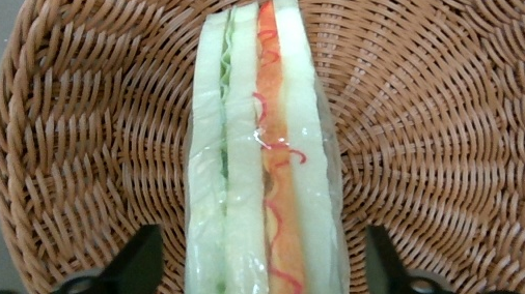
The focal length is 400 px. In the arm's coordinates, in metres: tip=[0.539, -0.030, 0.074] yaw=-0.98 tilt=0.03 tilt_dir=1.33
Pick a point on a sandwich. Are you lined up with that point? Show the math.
Sandwich: pixel (263, 197)
Going straight down, the gripper lands at: (266, 237)
Offset right in the image ≈ 0.002 m
Offset up in the image ≈ 0.028 m
Image right, in the arm's axes = (cos(yaw), sin(yaw)) = (cos(-0.98), sin(-0.98)) = (0.557, -0.830)
Image up, in the arm's axes = (-sin(yaw), cos(yaw)) = (0.830, 0.557)
Move = offset right × image right + offset up × image up = 0.002 × (0.557, -0.830) + 0.028 × (0.830, 0.557) = (0.024, 0.014) m
Target = tip + move = (0.539, -0.030) + (0.024, 0.014) = (0.563, -0.016) m
Length of the move = √(0.024² + 0.014²) = 0.028 m
Lined up (within 0.02 m)? 0.028 ≥ 0.02, so no
